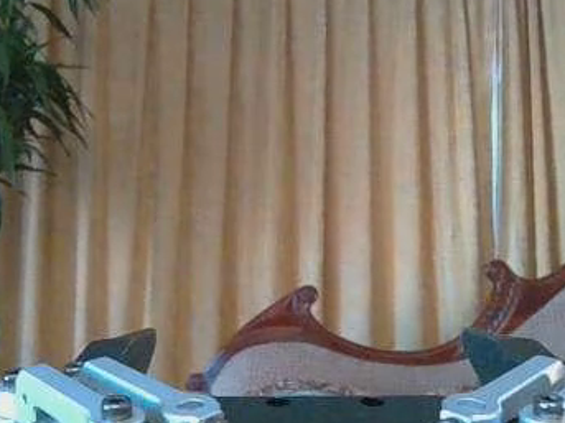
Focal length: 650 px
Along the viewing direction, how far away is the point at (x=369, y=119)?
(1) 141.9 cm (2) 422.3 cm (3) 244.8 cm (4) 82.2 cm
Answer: 3
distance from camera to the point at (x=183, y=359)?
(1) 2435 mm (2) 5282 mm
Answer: 1
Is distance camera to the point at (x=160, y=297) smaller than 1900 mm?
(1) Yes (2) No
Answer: 2
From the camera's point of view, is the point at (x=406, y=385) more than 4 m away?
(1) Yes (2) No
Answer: 2
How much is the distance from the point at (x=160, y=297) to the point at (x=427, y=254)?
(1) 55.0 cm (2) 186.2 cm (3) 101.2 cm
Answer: 3
